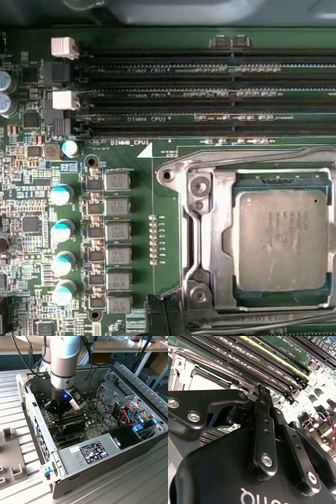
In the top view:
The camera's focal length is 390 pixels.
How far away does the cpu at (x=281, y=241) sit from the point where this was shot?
~0.16 m.
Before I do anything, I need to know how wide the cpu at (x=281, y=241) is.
~0.04 m.
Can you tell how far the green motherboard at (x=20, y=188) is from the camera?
~0.17 m.
